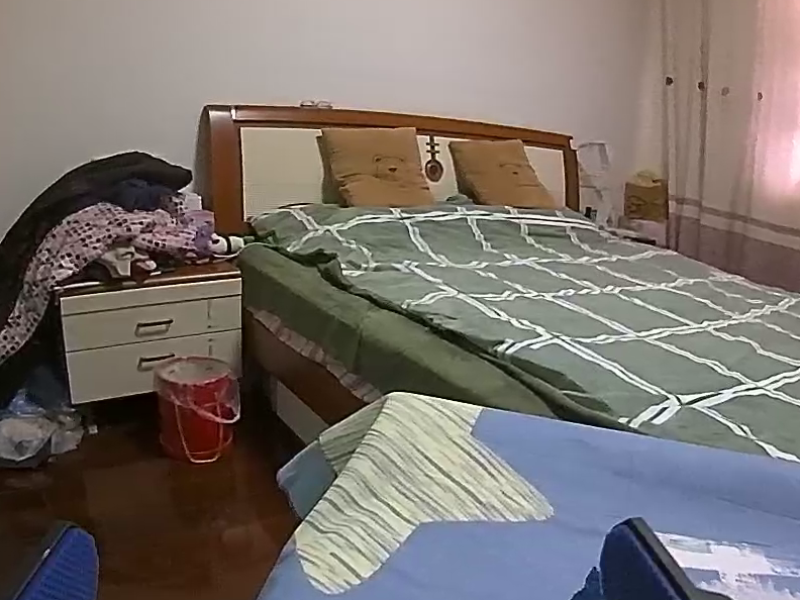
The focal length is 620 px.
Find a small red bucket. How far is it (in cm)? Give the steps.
Position in the image: (197, 393)
Edges: (193, 356), (204, 462)
Size in the image = sqrt((204 - 193)**2 + (462 - 356)**2) = 107 px
True size ~ 32.7 cm
Distance from the camera = focal length * true size / size in the image = 620 * 32.7 / 107 = 189.5 cm
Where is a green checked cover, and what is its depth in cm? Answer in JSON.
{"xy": [646, 338], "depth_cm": 128.3}
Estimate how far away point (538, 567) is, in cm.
29.7
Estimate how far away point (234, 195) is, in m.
2.13
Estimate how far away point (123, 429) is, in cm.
196.7
